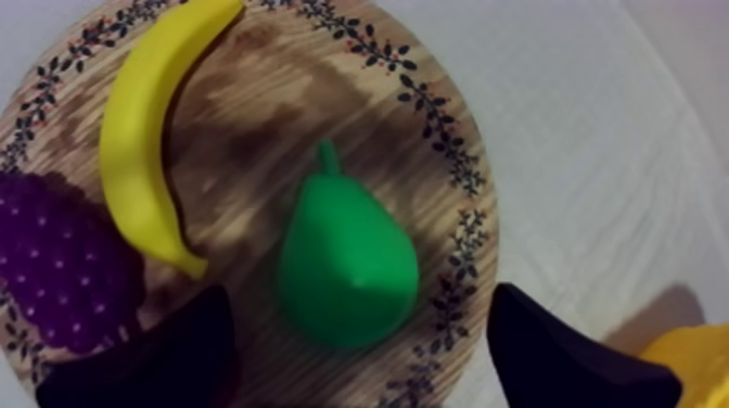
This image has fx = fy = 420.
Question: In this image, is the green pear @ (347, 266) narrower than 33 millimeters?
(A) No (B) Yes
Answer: (A)

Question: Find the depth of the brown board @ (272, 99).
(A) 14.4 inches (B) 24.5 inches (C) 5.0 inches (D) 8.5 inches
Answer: (D)

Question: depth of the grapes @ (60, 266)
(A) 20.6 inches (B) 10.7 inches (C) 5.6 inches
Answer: (C)

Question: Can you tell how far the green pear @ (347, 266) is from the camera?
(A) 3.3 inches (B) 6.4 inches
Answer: (B)

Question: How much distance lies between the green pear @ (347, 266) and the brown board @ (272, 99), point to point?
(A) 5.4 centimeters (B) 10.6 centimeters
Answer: (B)

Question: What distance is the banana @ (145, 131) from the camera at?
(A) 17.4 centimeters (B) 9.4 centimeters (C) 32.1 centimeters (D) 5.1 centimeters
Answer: (A)

